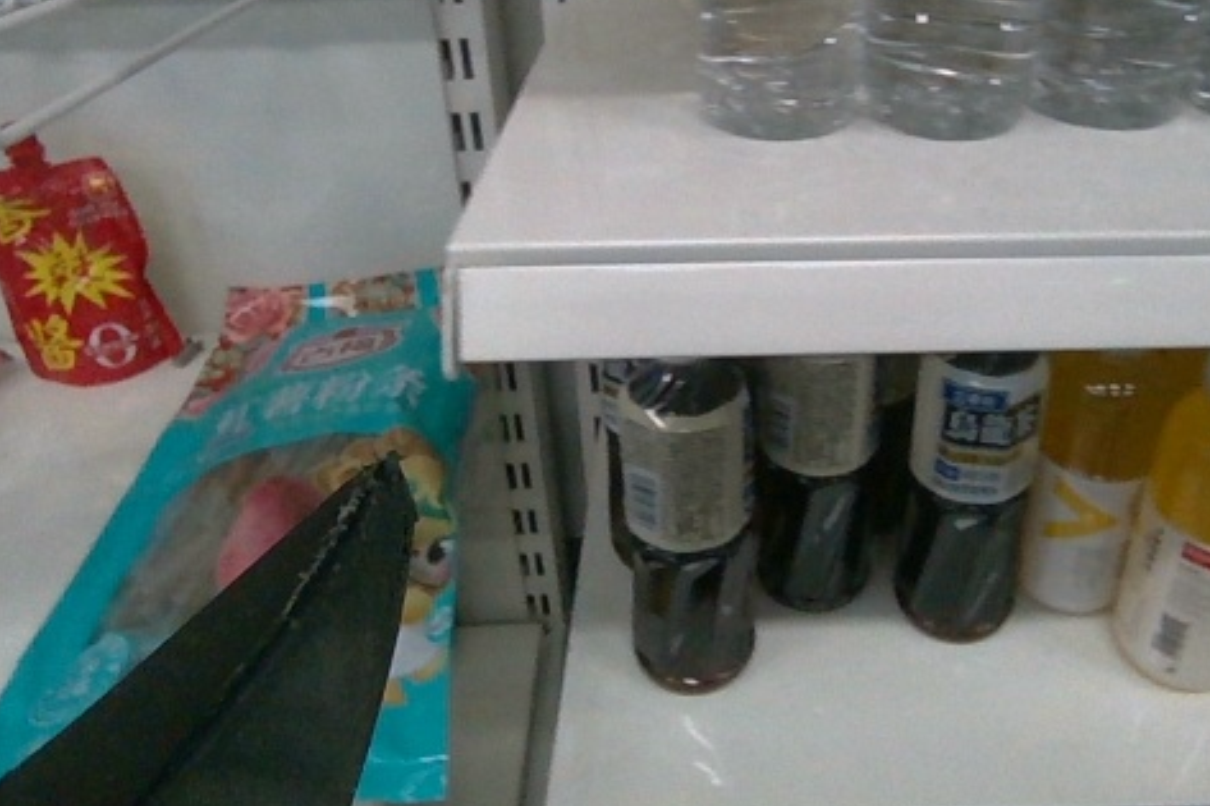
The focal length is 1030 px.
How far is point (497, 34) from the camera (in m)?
0.653
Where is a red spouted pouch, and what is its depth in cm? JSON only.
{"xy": [55, 229], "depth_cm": 62.2}
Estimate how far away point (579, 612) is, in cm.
57.1
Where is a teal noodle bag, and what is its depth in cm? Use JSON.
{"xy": [321, 382], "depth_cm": 58.9}
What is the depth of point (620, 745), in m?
0.502
